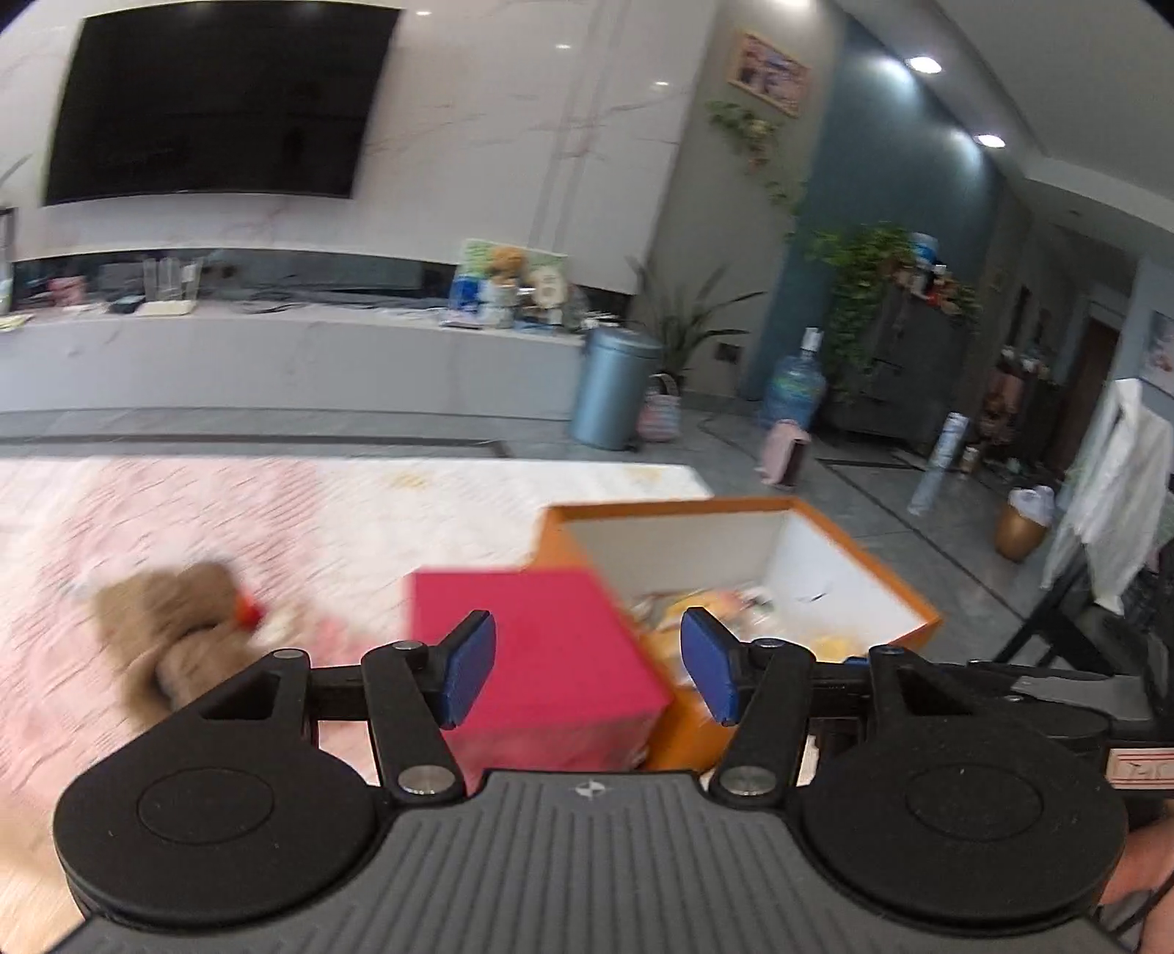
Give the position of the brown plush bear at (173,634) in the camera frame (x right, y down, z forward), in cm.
(-24.5, 8.4, 24.8)
